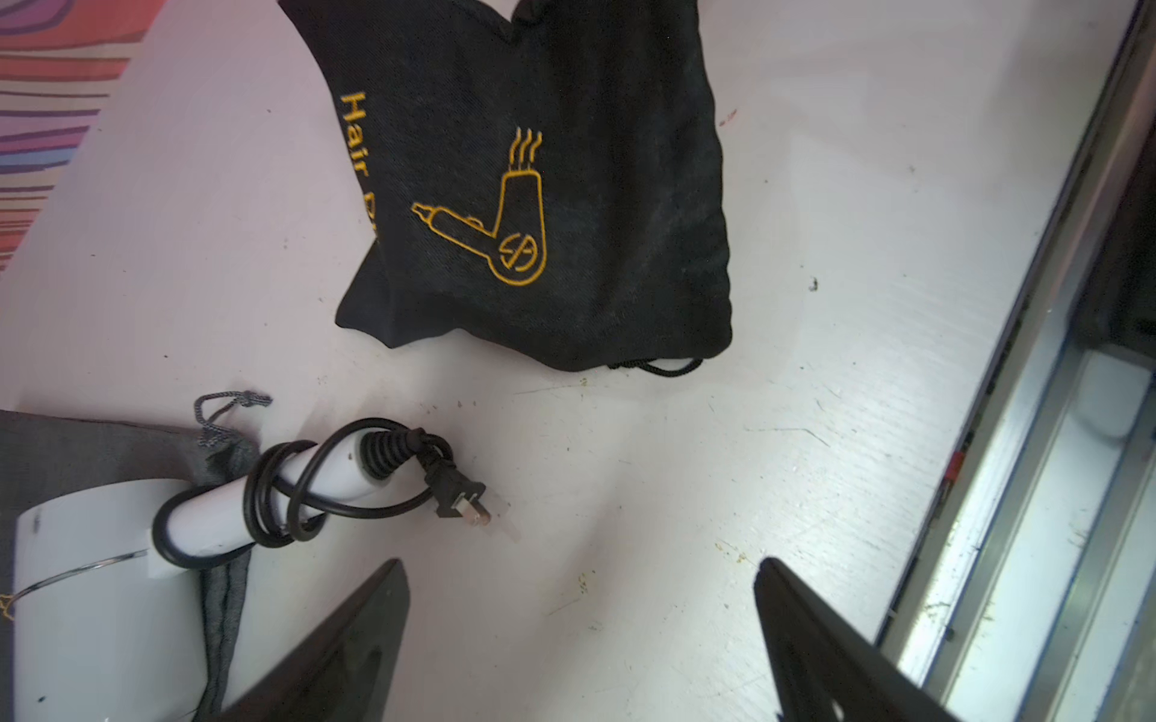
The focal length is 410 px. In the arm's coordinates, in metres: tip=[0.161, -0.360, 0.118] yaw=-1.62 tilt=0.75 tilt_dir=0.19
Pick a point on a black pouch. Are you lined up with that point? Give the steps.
Black pouch: pixel (536, 154)
Spot straight below the gripper: (630, 523)
Error right in the picture ≈ -0.032 m
Error up in the picture ≈ 0.157 m
Picture right, in the arm's axes = (cos(yaw), sin(yaw)) = (cos(-1.62), sin(-1.62)) = (-0.049, -0.999)
Picture up, in the arm's axes = (-sin(yaw), cos(yaw)) = (0.999, -0.049)
Move = error right × picture right + error up × picture up = -0.032 × (-0.049, -0.999) + 0.157 × (0.999, -0.049) = (0.158, 0.024) m
Target = tip + move = (0.161, -0.360) + (0.158, 0.024) = (0.319, -0.336) m
Distance to move = √(0.158² + 0.024²) = 0.160 m
Lined up (within 0.02 m)? 0.160 ≥ 0.02, so no
